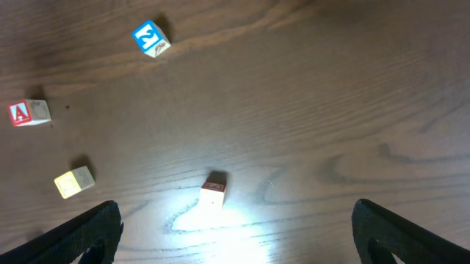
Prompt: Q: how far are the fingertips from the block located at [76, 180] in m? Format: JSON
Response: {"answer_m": 0.305}

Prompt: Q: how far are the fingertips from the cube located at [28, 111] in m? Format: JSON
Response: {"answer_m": 0.352}

